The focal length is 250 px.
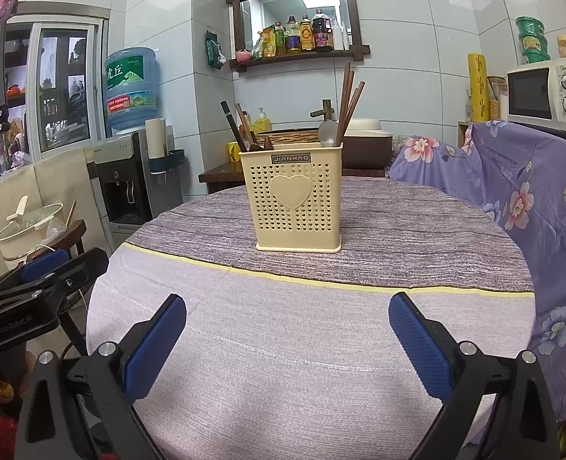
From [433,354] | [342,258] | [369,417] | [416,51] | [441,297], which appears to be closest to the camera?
[433,354]

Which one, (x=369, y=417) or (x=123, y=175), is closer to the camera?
(x=369, y=417)

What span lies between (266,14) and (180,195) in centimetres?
116.4

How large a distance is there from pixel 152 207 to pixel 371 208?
3.028 feet

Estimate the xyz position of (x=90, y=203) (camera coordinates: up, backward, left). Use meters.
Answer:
(0.119, -0.962, 0.935)

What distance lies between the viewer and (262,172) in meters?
0.341

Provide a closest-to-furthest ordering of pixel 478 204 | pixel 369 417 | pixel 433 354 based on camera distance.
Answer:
pixel 433 354 < pixel 369 417 < pixel 478 204

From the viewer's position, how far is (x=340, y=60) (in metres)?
1.102

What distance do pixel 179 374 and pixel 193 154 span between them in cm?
109.6

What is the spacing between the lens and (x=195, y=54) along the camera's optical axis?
92.1cm

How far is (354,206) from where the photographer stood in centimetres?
53.2

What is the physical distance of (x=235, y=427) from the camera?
0.146m

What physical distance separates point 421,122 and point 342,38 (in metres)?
0.613

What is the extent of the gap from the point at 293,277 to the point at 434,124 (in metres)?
1.280

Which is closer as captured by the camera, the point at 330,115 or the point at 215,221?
the point at 215,221

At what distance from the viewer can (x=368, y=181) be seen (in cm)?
69.3

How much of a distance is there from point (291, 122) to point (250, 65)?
0.410 meters

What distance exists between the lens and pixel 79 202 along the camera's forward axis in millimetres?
893

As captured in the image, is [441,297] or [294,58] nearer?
[441,297]

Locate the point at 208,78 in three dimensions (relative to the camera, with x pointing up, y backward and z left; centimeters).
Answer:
(75.1, -106.1, 37.3)

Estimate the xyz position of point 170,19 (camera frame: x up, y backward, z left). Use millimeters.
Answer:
(1031, -832, 567)

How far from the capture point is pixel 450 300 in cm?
23.4

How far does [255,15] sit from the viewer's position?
3.578 ft
